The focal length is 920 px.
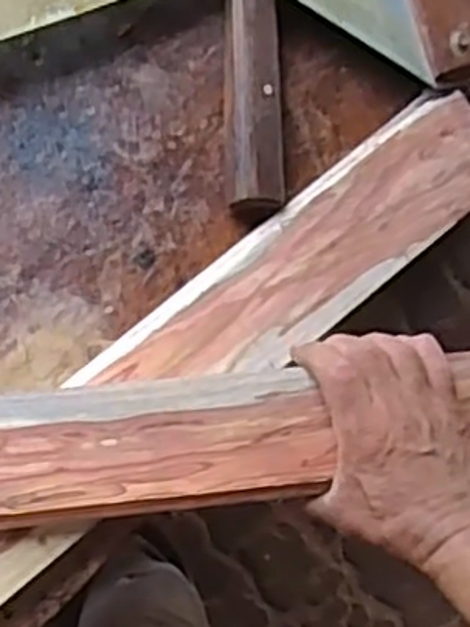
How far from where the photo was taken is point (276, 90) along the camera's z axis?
0.627 meters

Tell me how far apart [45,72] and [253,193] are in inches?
6.27

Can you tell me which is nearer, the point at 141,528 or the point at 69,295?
the point at 69,295

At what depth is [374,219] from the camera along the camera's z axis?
64.2 centimetres

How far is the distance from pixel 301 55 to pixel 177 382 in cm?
25.2

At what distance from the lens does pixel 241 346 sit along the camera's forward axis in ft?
1.978

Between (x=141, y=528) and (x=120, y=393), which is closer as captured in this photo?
(x=120, y=393)

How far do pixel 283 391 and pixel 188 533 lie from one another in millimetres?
806

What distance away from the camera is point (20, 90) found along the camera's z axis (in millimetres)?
609

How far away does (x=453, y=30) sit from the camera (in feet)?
2.152

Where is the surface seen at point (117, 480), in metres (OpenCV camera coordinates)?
(-0.071, 0.100, 0.544)

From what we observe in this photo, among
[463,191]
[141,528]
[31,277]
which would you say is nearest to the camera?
[31,277]

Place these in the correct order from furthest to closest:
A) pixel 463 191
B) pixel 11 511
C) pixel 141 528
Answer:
1. pixel 141 528
2. pixel 463 191
3. pixel 11 511

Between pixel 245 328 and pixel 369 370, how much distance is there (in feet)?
0.285

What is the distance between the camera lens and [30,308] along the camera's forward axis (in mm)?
590

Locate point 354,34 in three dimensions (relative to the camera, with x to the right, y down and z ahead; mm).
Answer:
(79, -186, 653)

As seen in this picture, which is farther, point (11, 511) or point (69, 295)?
point (69, 295)

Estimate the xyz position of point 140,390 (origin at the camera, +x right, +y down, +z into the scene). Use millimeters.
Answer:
(-58, 47, 558)

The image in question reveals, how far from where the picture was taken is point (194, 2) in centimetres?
64.2

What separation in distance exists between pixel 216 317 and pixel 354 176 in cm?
13.7

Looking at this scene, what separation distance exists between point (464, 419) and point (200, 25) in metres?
0.315

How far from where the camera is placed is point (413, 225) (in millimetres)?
648

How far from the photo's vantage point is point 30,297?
1.938 ft
